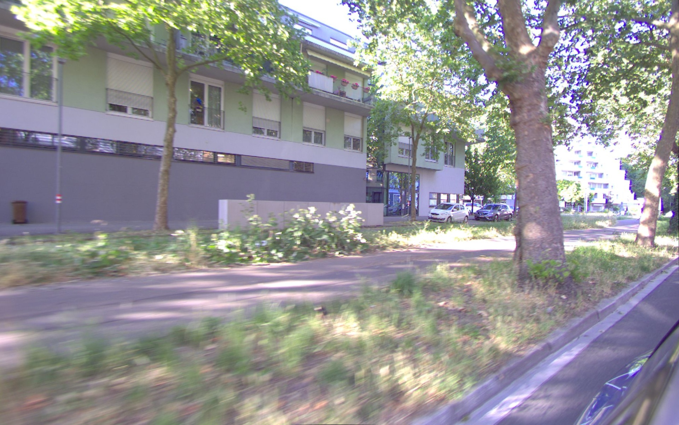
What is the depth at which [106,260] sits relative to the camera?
5.71 metres

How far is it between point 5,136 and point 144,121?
17.4 feet

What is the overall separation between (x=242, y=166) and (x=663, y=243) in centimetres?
1998

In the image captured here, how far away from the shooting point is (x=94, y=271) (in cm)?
535

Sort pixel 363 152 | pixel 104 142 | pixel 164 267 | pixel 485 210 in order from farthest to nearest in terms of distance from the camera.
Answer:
pixel 485 210 > pixel 363 152 > pixel 104 142 > pixel 164 267

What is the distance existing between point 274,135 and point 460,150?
22.5 metres

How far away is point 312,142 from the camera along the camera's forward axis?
24.7m

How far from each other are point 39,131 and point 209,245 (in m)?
13.9

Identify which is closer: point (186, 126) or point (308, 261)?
point (308, 261)

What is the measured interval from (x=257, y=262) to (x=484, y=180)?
3934cm

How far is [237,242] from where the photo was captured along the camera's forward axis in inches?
300

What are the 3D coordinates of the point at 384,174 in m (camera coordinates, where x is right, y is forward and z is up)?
(4.16, 29.73, 2.73)

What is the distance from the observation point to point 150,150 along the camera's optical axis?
19.9 m

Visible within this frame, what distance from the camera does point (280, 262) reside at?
688 cm

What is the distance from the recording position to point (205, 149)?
19.7 m

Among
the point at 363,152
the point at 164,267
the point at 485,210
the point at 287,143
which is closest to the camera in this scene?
the point at 164,267

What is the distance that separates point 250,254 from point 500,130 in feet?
105

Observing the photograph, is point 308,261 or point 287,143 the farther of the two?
point 287,143

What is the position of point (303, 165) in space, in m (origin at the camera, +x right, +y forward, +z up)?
(-2.11, 23.99, 2.83)

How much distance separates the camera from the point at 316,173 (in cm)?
2477

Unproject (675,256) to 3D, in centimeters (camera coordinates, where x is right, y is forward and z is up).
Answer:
(1039, 1072, -140)

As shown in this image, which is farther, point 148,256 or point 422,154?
point 422,154

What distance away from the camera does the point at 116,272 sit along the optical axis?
5514mm
